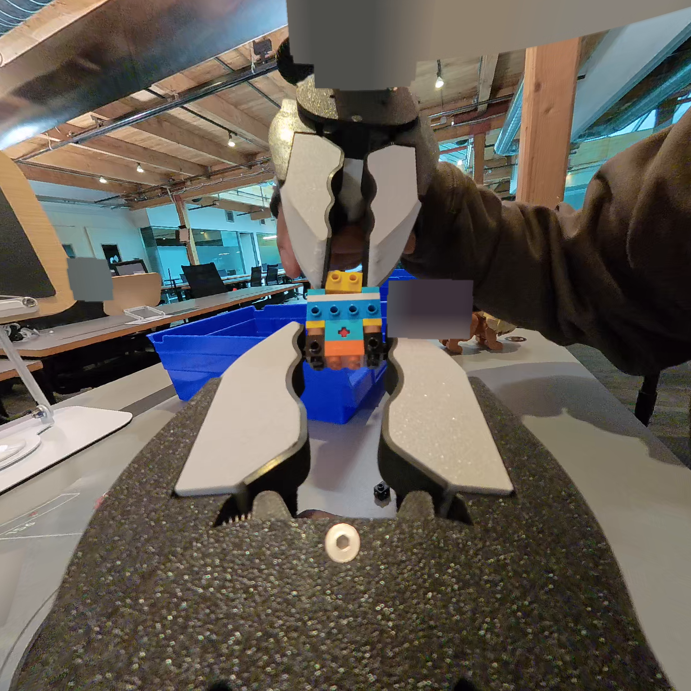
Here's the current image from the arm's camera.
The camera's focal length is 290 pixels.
(1) Estimate the distance from the camera to the point at (228, 420).
Solution: 78 mm
(2) depth of the point at (42, 607) relative to the point at (202, 597), how much more
Solution: 98 mm
(3) How far off is the point at (412, 357) from whoever took this picture?
Solution: 101 mm
(4) Is the point at (549, 163) less than 550 mm from the camera?
Solution: No
(5) Is the point at (587, 134) farther from the camera than the yellow brick near (344, 281), or is it the other way around?
Solution: The point at (587, 134)
(6) depth from camera for the point at (57, 328)
Solution: 1829 mm
